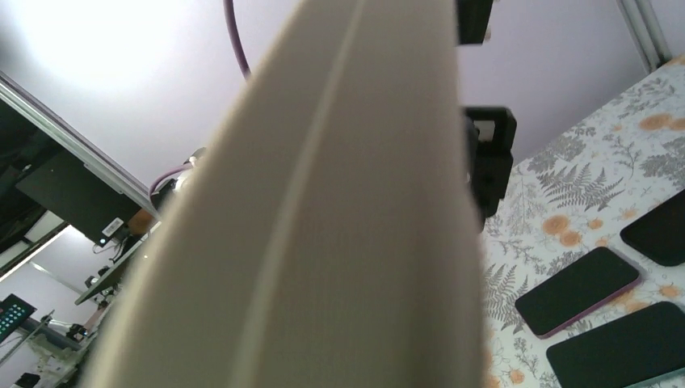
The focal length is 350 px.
After going 0.1 m forward, am I still short of the black phone at pixel (x=628, y=353)? (yes/no) -> yes
Compared with the jaws, is the black phone at pixel (x=628, y=353) on the left or the right? -> right
